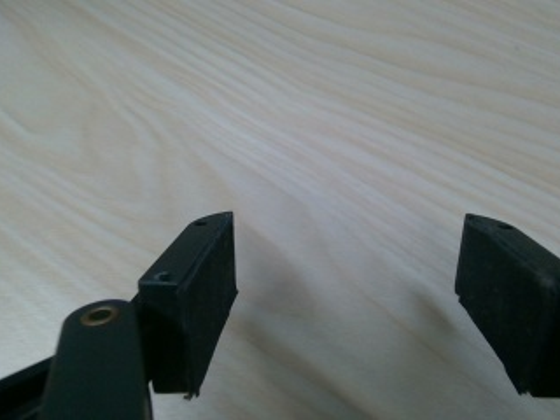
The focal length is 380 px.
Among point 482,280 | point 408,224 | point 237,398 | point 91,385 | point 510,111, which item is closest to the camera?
point 91,385

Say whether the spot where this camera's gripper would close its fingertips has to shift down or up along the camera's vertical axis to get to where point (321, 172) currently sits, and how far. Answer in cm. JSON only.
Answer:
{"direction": "up", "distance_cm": 2.0}

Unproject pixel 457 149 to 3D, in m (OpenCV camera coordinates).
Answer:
(0.067, -0.023, 0.137)

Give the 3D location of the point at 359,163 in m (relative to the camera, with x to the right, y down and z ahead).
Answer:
(0.029, -0.017, 0.137)

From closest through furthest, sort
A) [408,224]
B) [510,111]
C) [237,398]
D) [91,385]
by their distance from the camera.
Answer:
[91,385], [237,398], [408,224], [510,111]

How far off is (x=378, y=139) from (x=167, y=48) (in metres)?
0.10

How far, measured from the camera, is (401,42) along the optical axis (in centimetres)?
16.8

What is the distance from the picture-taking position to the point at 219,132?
0.15 m

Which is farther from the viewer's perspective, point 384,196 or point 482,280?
point 384,196

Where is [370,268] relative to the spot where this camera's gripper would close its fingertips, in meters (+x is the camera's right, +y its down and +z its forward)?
(0.011, 0.012, 0.006)

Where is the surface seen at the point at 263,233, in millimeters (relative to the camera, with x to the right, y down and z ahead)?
(-5, 8, 126)

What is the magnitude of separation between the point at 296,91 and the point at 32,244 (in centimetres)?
10.9

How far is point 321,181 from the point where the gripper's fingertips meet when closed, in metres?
0.03

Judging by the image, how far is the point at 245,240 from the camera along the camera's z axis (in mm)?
125

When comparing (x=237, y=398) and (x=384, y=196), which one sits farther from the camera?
(x=384, y=196)

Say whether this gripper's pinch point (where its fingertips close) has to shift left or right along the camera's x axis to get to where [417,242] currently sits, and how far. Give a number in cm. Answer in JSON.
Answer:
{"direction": "right", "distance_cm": 2.7}

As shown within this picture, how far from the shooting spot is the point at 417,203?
12.7 cm

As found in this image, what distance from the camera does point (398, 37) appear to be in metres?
0.17

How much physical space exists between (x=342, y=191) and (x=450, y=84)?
7.1cm

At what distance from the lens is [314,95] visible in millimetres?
155

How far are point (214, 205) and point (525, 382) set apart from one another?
0.328ft

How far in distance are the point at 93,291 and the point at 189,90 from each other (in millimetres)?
87

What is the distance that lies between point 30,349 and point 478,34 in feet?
0.69

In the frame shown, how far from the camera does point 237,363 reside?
10.6 centimetres

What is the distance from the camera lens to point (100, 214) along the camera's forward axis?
13.3 centimetres

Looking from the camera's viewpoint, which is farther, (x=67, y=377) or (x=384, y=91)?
(x=384, y=91)

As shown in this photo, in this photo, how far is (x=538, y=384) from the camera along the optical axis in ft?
0.21
